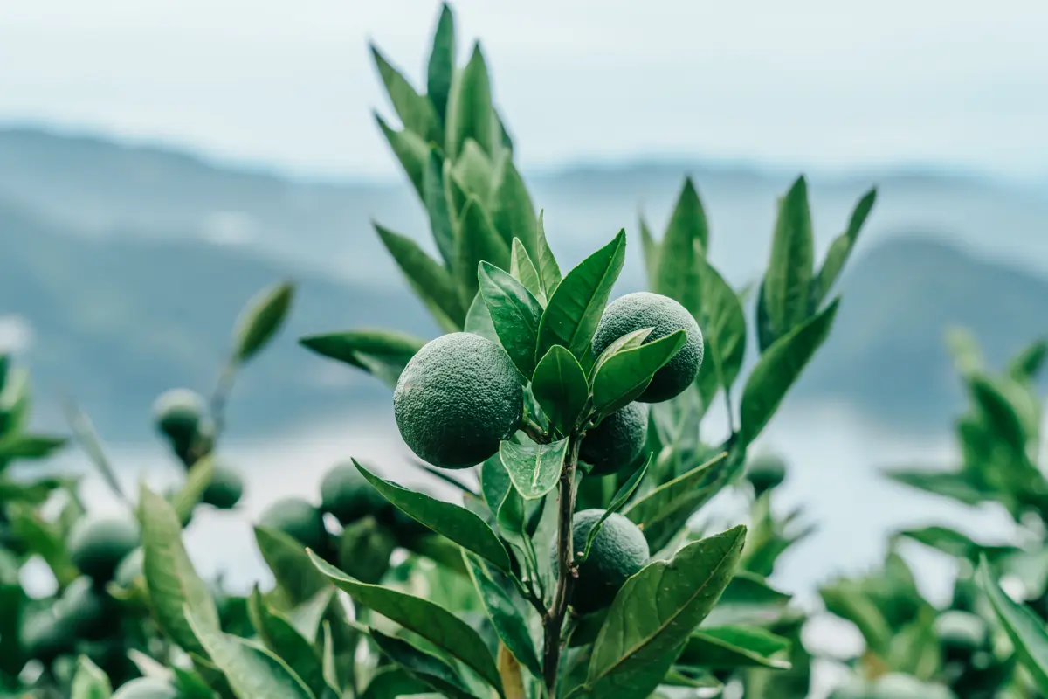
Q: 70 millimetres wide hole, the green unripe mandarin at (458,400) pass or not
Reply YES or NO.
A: YES
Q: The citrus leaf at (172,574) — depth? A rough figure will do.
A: about 669 millimetres
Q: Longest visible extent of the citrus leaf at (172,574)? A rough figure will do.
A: about 80 millimetres
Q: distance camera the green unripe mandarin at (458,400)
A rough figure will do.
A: about 502 millimetres
